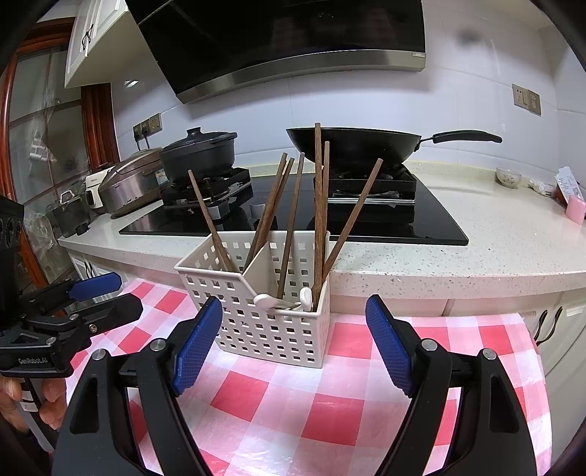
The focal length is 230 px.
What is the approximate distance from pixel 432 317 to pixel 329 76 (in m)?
0.77

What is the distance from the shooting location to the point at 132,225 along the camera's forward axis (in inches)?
20.77

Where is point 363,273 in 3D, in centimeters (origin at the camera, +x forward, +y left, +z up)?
(25.0, -8.0, -3.6)

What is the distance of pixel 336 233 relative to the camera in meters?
0.34

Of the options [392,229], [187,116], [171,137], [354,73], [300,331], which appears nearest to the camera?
[300,331]

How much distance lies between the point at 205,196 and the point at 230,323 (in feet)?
1.33

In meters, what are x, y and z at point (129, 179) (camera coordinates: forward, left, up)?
(0.652, 0.614, 0.234)

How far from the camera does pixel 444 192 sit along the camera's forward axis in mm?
485

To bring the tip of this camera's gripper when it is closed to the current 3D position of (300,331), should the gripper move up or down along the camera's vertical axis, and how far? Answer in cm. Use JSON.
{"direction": "down", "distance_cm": 5.0}

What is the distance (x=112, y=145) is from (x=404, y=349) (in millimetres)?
1648

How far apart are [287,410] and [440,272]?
0.23 meters

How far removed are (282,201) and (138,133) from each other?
107.5 cm

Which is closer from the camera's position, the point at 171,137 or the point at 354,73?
the point at 354,73

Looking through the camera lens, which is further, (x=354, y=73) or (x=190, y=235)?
(x=354, y=73)

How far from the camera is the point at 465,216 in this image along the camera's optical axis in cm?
34.6

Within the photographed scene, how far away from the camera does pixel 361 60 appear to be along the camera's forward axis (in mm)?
499

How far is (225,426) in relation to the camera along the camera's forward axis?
7.04 inches

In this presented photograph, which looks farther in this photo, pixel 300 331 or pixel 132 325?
pixel 132 325

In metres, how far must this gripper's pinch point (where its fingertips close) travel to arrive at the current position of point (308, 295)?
0.05

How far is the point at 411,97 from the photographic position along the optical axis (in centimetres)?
57.4

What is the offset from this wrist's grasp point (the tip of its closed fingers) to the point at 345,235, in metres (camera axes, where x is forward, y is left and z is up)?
(0.083, -0.047, 0.043)

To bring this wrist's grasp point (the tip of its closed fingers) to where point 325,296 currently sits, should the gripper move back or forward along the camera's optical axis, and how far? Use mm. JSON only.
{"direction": "forward", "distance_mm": 100}

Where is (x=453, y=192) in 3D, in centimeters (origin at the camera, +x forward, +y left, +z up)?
(47.9, -41.9, 13.1)

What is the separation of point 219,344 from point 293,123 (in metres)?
0.75

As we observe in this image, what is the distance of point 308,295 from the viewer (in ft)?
0.59

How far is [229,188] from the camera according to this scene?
0.60m

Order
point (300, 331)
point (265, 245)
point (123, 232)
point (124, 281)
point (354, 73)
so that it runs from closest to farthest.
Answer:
point (300, 331) < point (265, 245) < point (123, 232) < point (124, 281) < point (354, 73)
